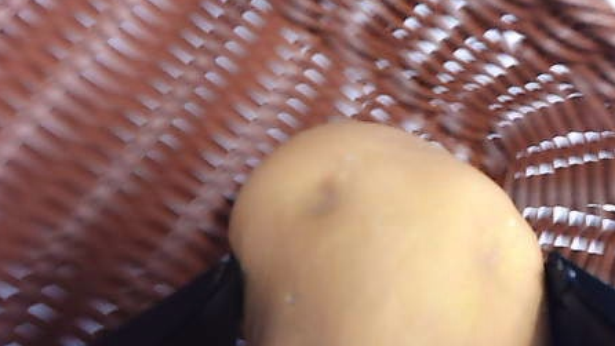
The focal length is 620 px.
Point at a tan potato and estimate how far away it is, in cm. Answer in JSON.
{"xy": [390, 301], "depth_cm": 10.9}
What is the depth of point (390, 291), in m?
0.11
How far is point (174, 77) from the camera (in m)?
0.20
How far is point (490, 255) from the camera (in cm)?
11.9
